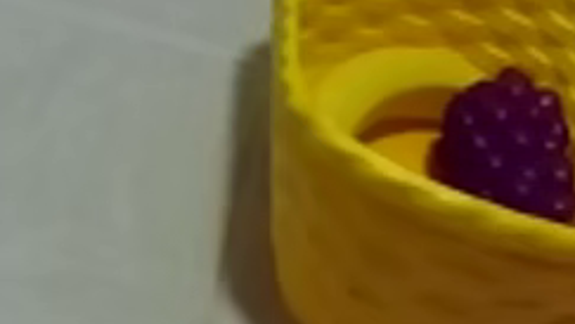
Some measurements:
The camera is 27 centimeters above the tabletop.
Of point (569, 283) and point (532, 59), point (532, 59) is lower.
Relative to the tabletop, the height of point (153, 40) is 0 centimeters.
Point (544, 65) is 4 centimeters above the tabletop.
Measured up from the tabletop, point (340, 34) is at 3 centimeters.
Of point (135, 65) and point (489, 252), point (135, 65) is lower.
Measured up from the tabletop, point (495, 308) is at 6 centimeters.
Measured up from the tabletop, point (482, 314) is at 6 centimeters.
